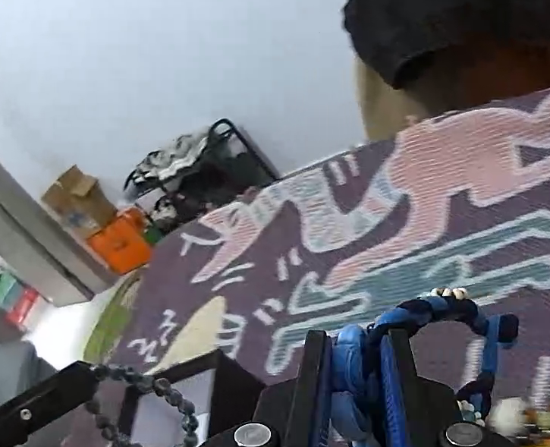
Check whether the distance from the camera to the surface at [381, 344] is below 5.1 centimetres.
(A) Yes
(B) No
B

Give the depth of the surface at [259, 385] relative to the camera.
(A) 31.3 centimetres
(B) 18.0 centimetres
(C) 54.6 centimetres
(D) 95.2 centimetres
A

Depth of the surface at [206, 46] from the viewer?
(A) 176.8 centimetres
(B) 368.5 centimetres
A

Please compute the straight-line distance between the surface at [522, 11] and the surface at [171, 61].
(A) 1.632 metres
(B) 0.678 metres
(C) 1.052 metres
A

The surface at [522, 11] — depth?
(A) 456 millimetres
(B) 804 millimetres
A

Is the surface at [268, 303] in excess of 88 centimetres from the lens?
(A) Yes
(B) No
B

